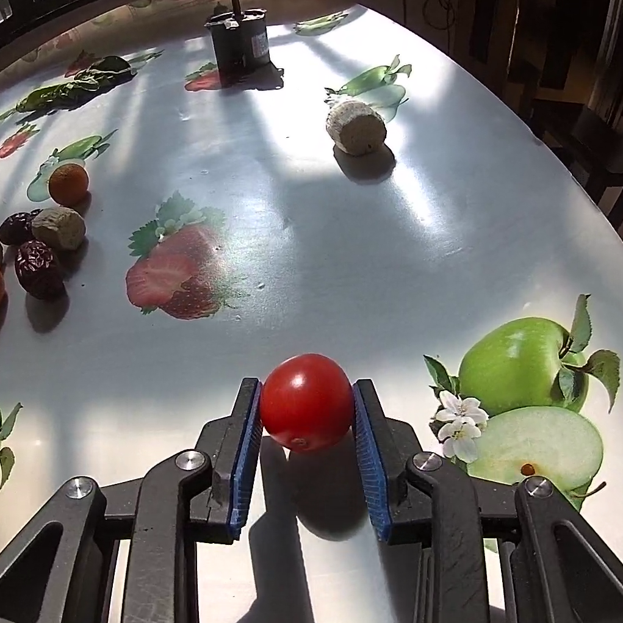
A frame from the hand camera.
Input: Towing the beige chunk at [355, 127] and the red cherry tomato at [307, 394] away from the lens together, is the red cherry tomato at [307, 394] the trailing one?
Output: yes
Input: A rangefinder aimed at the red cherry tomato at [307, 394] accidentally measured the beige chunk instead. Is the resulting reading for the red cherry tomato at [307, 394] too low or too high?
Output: too high
